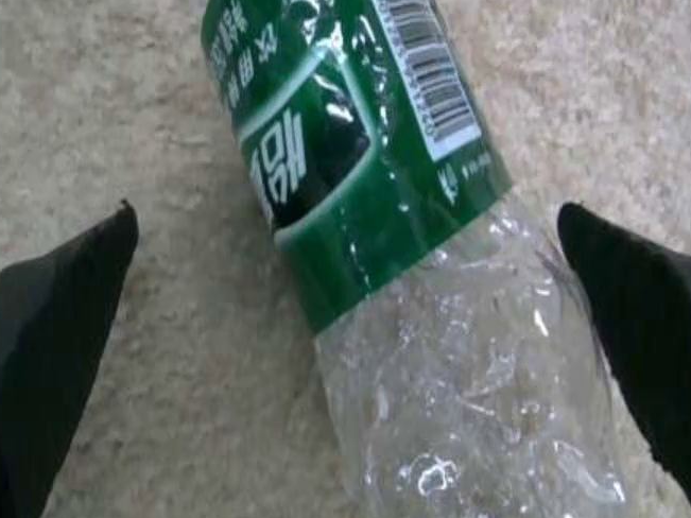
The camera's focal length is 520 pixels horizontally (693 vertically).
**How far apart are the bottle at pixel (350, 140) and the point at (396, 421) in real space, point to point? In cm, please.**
~4.3 cm

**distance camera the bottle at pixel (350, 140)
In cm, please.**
About 9.7 cm from the camera.

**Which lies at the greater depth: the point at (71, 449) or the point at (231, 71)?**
Looks like the point at (71, 449).

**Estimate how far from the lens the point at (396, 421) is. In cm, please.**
Estimated at 10.5 cm.

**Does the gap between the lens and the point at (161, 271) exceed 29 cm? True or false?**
false

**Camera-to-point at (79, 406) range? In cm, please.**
Somewhere near 9.4 cm.

